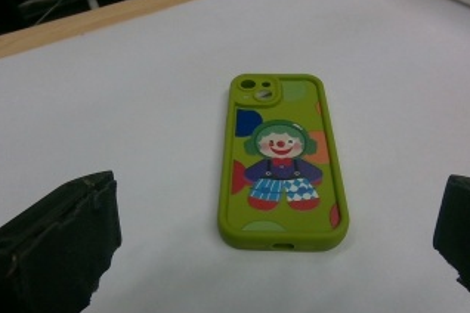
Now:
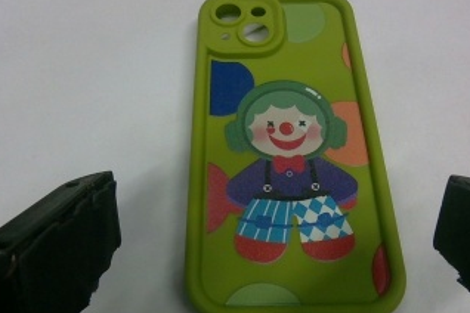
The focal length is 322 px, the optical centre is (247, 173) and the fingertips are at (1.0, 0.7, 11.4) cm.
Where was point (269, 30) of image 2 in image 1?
[272, 94]
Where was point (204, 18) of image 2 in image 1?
[234, 86]
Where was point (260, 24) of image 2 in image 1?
[267, 91]
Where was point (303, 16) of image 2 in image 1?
[293, 87]
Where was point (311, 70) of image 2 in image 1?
[297, 115]
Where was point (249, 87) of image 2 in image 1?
[259, 123]
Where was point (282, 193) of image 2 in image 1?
[277, 176]
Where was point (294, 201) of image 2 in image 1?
[284, 180]
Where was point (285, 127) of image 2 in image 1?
[280, 143]
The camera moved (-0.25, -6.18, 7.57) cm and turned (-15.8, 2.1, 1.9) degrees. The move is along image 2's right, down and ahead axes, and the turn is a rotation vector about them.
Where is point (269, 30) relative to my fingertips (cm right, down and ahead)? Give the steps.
Same point in image 1: (272, 94)
Lens distortion: small
Without the rotation = (272, 94) rotated by (15.8, -2.1, -1.9) degrees = (258, -10)
Parallax in y = -10 - 30 = -40 px
Pixels from centre = -10 - 173 = -183 px
Depth = (focal length × move down - pixels from centre × move ahead) / parallax = (322 × (-6.18) - (-183) × 7.57) / (-40) = (-1989.96 - (-1385.31)) / (-40) = -604.65 / (-40) = 15.1 cm
Right of the camera = (x - centre x) × depth / focal length = (269 - 247) × 15.1 / 322 = 1.0 cm
Down from the camera = (y - centre y) × depth / focal length = (30 - 173) × 15.1 / 322 = -6.7 cm
Offset = (right, down, depth) - fingertips = (1.0, -6.7, 15.1) - (1.0, 0.7, 11.4) = (0.0, -7.4, 3.7) cm
Is that point where the fingertips would close? no
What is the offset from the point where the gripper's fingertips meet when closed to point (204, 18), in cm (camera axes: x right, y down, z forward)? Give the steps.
Same point in image 1: (234, 86)
Lens distortion: small
Without the rotation = (234, 86) rotated by (15.8, -2.1, -1.9) degrees = (215, -19)
Parallax in y = -19 - 18 = -37 px
Pixels from centre = -19 - 173 = -192 px
Depth = (focal length × move down - pixels from centre × move ahead) / parallax = (322 × (-6.18) - (-192) × 7.57) / (-37) = (-1989.96 - (-1453.44)) / (-37) = -536.52 / (-37) = 14.5 cm
Right of the camera = (x - centre x) × depth / focal length = (204 - 247) × 14.5 / 322 = -1.9 cm
Down from the camera = (y - centre y) × depth / focal length = (18 - 173) × 14.5 / 322 = -7.0 cm
Offset = (right, down, depth) - fingertips = (-1.9, -7.0, 14.5) - (1.0, 0.7, 11.4) = (-2.9, -7.7, 3.1) cm
Is that point where the fingertips would close? no
